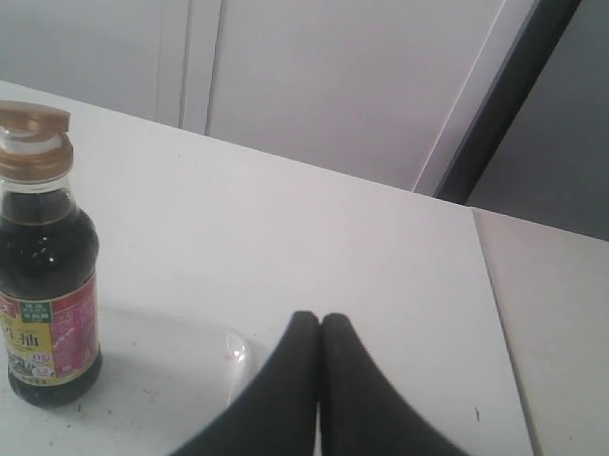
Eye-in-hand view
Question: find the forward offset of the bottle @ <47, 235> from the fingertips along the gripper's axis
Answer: 0.175 m ahead.

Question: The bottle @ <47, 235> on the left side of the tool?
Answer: yes

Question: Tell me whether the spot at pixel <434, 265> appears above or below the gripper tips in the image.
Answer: The spot at pixel <434, 265> appears above the gripper tips in the image.

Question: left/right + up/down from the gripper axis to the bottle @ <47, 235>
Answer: Move 0.159 m to the left and 0.041 m down.

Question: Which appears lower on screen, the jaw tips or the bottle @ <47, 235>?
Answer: In the 2D image, the jaw tips appear lower than the bottle @ <47, 235>.

